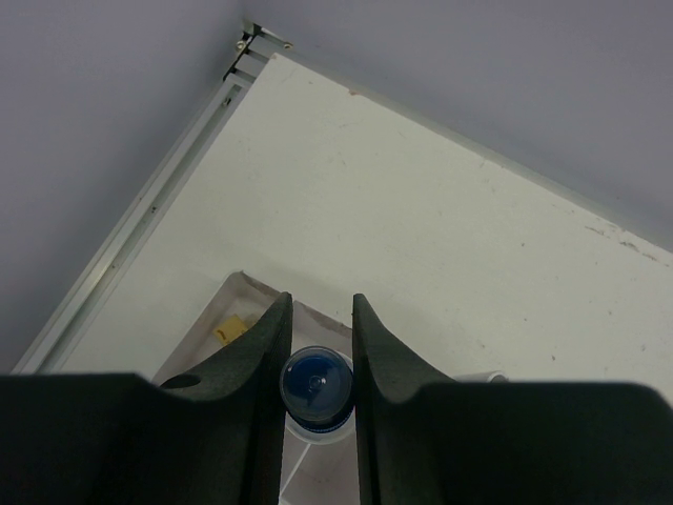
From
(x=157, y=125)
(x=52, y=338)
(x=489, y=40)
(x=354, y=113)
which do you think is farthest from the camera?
(x=354, y=113)

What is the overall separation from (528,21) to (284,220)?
254 millimetres

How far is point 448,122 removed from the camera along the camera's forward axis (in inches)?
17.48

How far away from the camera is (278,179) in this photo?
0.380 m

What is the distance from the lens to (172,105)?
385 millimetres

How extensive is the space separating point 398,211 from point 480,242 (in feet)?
0.279

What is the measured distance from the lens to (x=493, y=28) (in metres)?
0.335

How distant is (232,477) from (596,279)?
432 millimetres

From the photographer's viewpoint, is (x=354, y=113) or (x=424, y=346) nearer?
(x=424, y=346)

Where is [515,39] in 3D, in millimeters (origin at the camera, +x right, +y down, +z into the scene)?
(142, -178, 334)

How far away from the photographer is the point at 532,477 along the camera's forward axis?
0.035 metres

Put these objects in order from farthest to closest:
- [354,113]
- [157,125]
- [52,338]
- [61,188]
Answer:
[354,113] → [157,125] → [52,338] → [61,188]

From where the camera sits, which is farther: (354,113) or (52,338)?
(354,113)

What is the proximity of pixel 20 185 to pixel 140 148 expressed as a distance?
0.120m

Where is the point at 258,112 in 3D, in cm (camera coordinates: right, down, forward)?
(-8.3, -14.0, 39.8)

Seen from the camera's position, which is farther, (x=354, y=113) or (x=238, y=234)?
(x=354, y=113)

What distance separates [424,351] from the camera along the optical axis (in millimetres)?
354

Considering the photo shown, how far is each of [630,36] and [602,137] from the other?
4.05 inches

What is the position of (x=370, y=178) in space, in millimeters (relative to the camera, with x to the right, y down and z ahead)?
(27, -75, 396)

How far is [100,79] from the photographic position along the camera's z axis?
284 mm

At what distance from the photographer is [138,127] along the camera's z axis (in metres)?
0.350

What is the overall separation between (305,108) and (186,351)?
10.11 inches

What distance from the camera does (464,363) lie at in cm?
35.6
